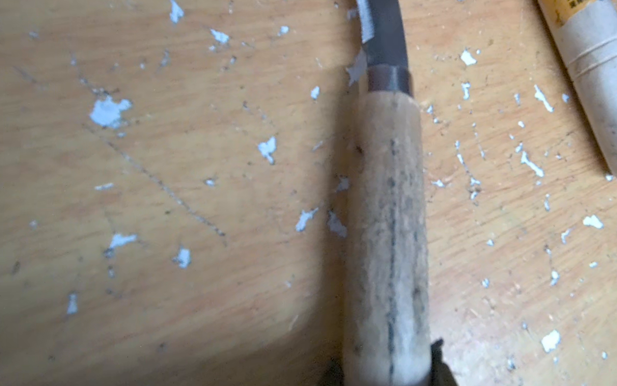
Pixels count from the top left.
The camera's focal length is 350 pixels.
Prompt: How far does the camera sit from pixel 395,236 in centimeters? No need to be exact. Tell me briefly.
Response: 8 cm, roughly.

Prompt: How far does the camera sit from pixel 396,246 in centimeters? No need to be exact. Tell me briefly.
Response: 8 cm, roughly.

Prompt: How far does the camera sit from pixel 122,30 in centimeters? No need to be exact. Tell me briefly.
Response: 11 cm, roughly.

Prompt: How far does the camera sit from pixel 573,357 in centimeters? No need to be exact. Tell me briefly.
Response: 11 cm, roughly.

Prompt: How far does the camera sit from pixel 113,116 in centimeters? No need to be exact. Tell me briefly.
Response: 10 cm, roughly.

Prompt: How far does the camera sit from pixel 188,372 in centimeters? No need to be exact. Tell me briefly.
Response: 10 cm, roughly.

